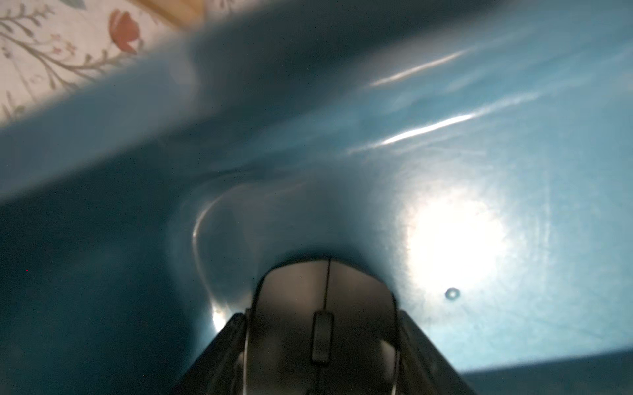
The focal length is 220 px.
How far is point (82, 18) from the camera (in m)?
0.076
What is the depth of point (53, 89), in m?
0.085
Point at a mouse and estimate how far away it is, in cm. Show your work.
Pixel: (315, 327)
Edge pixels: (248, 327), (397, 327)
Apparent size = 397 - 248 = 149 px
True size ≈ 5.5 cm
Distance = focal length × true size / apparent size = 220 × 5.5 / 149 = 8.1 cm
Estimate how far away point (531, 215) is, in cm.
7.9
